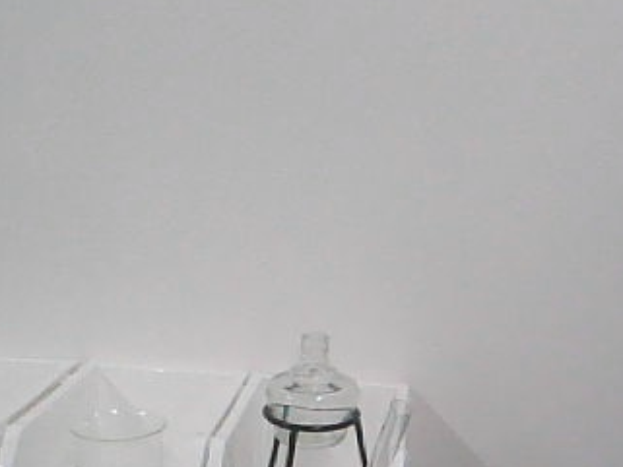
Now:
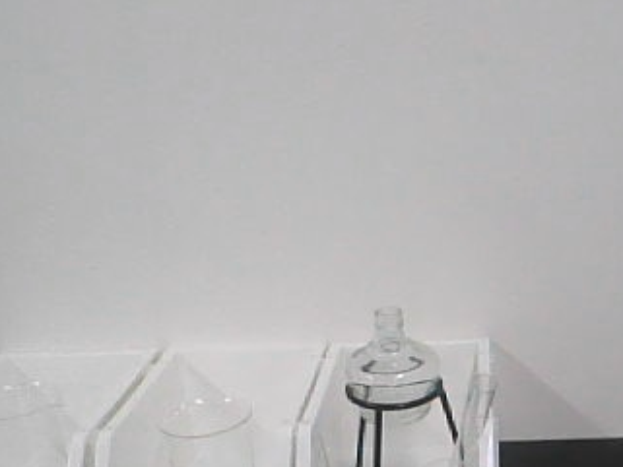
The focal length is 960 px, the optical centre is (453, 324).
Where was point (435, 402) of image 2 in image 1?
[350, 430]
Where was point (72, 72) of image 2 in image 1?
[35, 82]
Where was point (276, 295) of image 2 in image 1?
[204, 320]
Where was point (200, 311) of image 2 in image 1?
[126, 327]
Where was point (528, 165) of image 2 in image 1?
[462, 223]
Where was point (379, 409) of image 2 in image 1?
[294, 430]
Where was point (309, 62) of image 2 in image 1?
[267, 101]
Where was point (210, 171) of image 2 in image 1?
[156, 192]
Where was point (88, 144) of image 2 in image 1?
[39, 152]
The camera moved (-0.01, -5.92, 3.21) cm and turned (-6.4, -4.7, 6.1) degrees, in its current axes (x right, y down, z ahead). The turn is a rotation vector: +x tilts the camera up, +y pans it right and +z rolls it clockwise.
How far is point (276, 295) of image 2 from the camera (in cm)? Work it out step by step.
Match in image 1: (204, 320)
Lens distortion: small
With the camera's turn undone = (204, 320) rotated by (6.4, 4.7, -6.1) degrees = (281, 236)
Shift in y = 236 − 295 = -59 px
Pixels from centre = 236 − 324 = -88 px
Depth = (focal length × move down − pixels from centre × move ahead) ÷ shift = (960 × (-5.92) − (-88) × 3.21) ÷ (-59) = (-5683.2 − (-282.48)) ÷ (-59) = -5400.72 ÷ (-59) = 91.5 cm
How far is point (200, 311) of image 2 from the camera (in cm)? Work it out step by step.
Match in image 1: (126, 327)
Lens distortion: small
With the camera's turn undone = (126, 327) rotated by (6.4, 4.7, -6.1) degrees = (207, 251)
Shift in y = 251 − 311 = -60 px
Pixels from centre = 251 − 324 = -73 px
Depth = (focal length × move down − pixels from centre × move ahead) ÷ shift = (960 × (-5.92) − (-73) × 3.21) ÷ (-60) = (-5683.2 − (-234.33)) ÷ (-60) = -5448.87 ÷ (-60) = 90.8 cm
